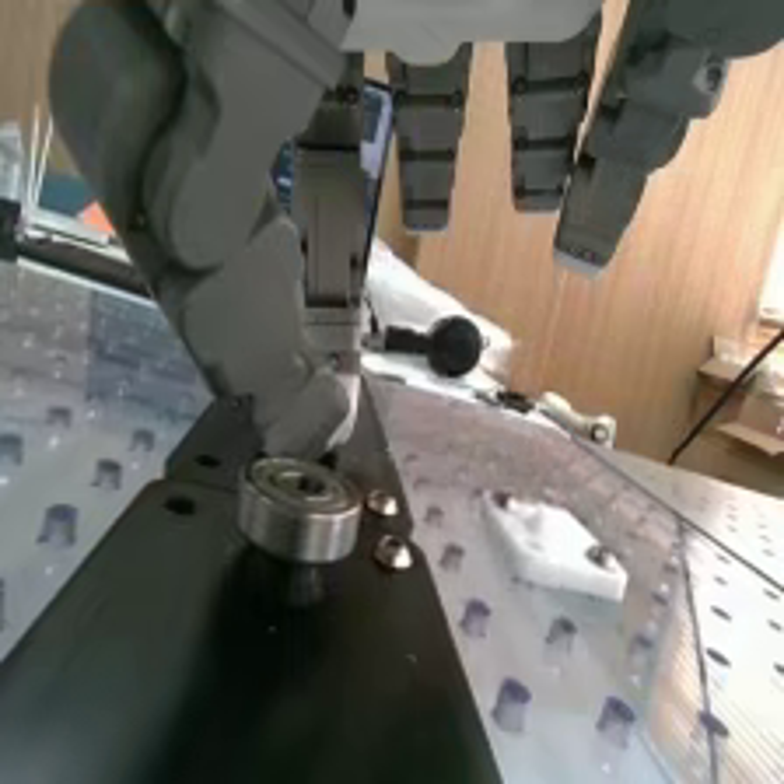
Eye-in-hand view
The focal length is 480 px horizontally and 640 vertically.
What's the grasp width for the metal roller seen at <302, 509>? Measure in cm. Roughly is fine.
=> 2
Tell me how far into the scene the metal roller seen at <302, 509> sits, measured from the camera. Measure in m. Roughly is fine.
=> 0.09
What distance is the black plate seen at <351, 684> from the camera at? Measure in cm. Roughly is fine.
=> 8
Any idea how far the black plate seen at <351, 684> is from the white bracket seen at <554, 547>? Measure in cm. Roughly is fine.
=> 10
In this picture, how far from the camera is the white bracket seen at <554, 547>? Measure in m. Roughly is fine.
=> 0.16
